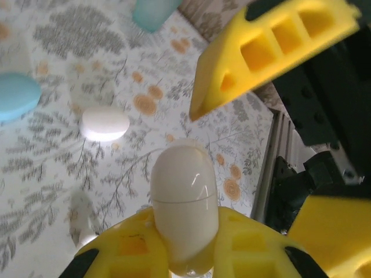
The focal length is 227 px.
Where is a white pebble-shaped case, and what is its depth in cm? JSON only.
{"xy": [105, 123], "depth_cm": 26.8}
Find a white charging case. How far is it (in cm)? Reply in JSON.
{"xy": [184, 202], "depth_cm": 6.4}
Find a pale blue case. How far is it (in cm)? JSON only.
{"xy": [17, 95], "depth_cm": 22.1}
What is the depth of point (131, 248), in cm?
6.7
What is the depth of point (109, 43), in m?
0.38
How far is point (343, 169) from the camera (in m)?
0.14
